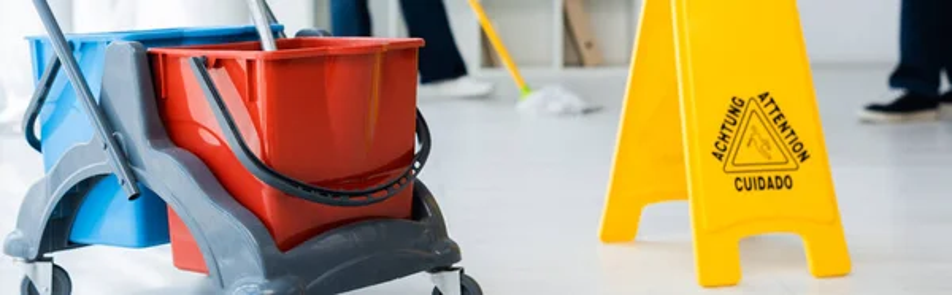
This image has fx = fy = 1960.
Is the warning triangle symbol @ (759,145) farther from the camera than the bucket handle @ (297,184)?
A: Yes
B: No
A

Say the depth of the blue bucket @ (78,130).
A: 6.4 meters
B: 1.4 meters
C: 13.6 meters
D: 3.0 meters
D

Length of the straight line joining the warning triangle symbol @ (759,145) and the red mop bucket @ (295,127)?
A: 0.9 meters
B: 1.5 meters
A

